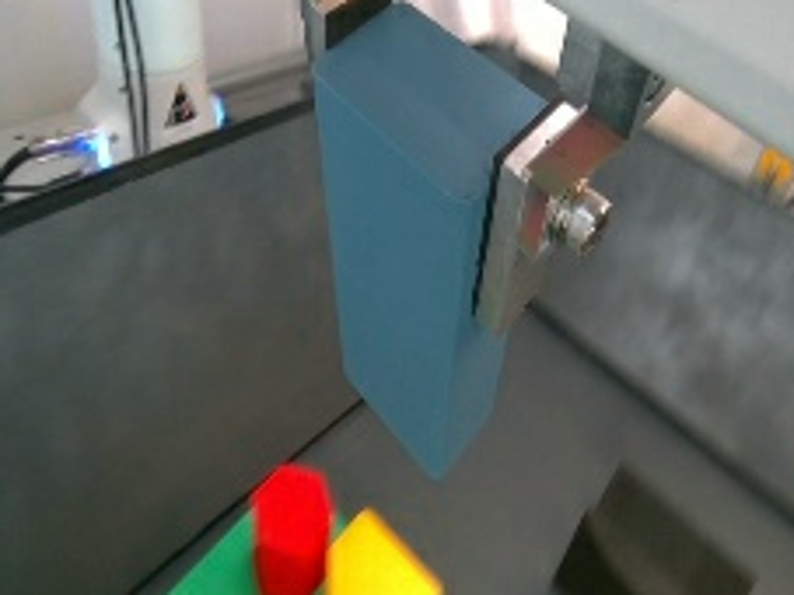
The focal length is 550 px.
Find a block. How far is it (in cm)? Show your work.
Position in the image: (295, 509)
Opposite edges: (257, 537), (327, 537)
Size in pixels = 327 − 257 = 70 px
Real size ≈ 4.2 cm
Distance = focal length × real size ÷ size in pixels = 550 × 4.2 ÷ 70 = 33.0 cm
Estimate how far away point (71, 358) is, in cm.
37.7
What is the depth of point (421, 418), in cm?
17.2
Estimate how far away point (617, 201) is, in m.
0.633
